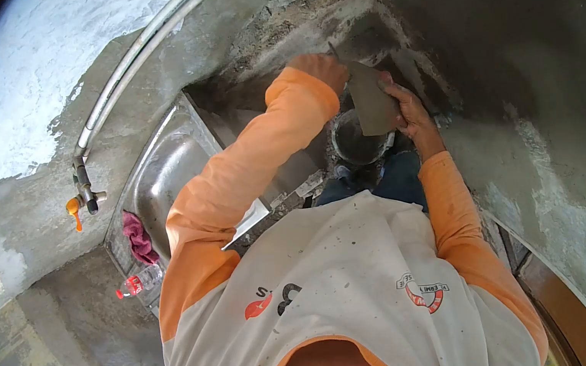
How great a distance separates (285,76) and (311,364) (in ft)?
1.031

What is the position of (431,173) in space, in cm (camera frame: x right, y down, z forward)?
(26.9, -2.4, 40.8)

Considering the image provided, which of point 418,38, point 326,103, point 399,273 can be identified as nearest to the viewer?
point 399,273

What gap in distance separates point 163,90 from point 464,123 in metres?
1.034

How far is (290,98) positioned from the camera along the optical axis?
0.262 metres

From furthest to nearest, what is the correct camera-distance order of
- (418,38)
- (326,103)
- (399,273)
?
(418,38)
(326,103)
(399,273)

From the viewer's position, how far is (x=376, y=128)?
1.392 ft

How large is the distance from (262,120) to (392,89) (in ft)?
1.024

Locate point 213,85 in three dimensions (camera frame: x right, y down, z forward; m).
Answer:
(-0.268, -0.329, 0.714)

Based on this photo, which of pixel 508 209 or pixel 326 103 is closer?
pixel 326 103

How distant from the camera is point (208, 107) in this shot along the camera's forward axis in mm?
736

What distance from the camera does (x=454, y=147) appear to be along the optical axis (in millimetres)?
1009

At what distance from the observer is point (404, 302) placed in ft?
0.634

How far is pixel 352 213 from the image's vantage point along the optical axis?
0.409 meters

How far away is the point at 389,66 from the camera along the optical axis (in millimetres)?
1067

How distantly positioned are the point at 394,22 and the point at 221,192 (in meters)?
0.891

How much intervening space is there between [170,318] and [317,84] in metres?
0.322

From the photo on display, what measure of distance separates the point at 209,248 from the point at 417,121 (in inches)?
17.15

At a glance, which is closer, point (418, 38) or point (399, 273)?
point (399, 273)

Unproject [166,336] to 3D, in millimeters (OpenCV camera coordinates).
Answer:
(-148, 167, 197)

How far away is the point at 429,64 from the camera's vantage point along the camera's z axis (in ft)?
2.316

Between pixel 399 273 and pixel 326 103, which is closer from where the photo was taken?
pixel 399 273

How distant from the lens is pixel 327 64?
0.288m
